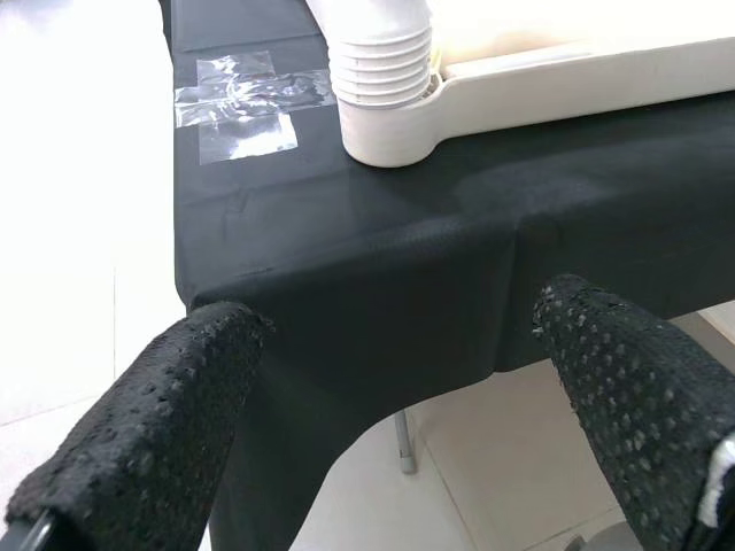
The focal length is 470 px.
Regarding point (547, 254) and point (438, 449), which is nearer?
point (547, 254)

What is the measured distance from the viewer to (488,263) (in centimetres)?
27.5

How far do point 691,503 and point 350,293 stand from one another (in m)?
0.200

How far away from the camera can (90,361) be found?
912 mm

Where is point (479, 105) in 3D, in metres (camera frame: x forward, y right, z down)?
(0.272, 0.063, -0.101)

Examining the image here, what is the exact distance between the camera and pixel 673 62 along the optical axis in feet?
0.939

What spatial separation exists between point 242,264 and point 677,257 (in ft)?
0.931

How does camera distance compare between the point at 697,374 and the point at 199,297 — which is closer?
the point at 697,374

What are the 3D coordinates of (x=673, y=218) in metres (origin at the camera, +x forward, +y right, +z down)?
(0.293, 0.190, -0.037)

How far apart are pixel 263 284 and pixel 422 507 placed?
0.656 meters

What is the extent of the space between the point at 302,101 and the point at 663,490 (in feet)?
1.067

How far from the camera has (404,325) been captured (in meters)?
0.282

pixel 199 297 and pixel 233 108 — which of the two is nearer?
pixel 199 297

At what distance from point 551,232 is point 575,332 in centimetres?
20.5

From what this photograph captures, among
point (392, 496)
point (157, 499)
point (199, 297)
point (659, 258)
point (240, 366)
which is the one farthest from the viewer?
point (392, 496)

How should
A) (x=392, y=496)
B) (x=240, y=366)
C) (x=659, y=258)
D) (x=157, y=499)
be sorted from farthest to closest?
1. (x=392, y=496)
2. (x=659, y=258)
3. (x=240, y=366)
4. (x=157, y=499)

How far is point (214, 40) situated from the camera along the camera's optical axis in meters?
0.400

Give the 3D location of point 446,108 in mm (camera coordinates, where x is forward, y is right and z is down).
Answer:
(267, 43, -97)

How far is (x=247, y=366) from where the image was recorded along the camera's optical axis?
0.092m

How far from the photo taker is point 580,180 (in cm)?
28.3

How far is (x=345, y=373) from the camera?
28.7cm

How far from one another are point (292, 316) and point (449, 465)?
651mm

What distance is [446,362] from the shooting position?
0.320 metres
